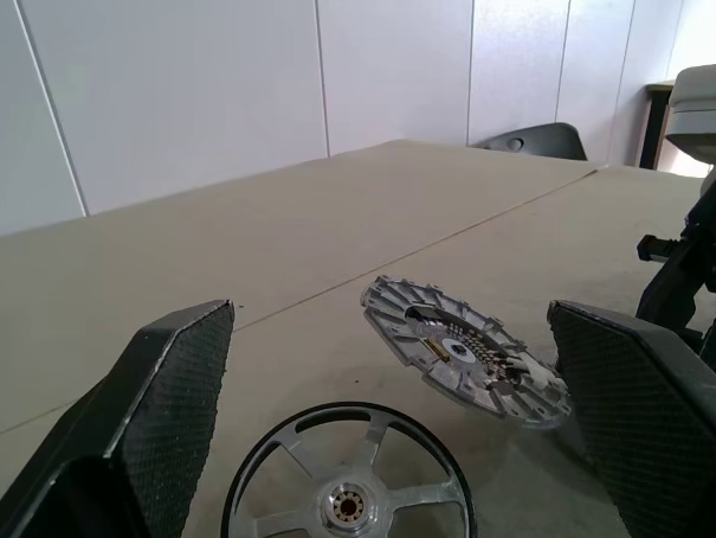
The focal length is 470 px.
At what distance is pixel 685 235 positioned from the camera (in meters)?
0.22

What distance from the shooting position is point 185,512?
0.249ft

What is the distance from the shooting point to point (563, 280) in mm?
347

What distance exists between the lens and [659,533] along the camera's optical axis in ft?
0.22

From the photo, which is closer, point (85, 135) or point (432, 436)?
point (432, 436)

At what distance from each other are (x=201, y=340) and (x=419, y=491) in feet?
0.36

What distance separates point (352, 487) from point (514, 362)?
8.6 cm

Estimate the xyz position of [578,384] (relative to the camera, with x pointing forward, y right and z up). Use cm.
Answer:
(9.1, 4.4, -2.3)

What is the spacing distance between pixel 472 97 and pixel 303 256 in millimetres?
749

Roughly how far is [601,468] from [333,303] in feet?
0.85

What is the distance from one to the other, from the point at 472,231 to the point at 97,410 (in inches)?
16.50

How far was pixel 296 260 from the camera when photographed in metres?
0.41

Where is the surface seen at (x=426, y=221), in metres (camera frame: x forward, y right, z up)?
(0.481, 0.071, 0.050)

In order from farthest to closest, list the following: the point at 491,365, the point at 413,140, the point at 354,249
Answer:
1. the point at 413,140
2. the point at 354,249
3. the point at 491,365

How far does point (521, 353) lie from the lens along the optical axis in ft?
0.66

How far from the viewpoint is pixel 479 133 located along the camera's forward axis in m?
1.05

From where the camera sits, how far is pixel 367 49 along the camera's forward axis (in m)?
0.79

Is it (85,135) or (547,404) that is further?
(85,135)

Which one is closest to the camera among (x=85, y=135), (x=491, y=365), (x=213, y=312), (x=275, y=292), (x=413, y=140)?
(x=213, y=312)

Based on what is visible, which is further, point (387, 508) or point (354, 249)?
point (354, 249)

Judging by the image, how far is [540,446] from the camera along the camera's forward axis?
0.672 feet

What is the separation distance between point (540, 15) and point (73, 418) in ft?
4.18

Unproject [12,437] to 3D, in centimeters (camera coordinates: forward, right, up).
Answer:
(22.6, -17.5, -8.5)
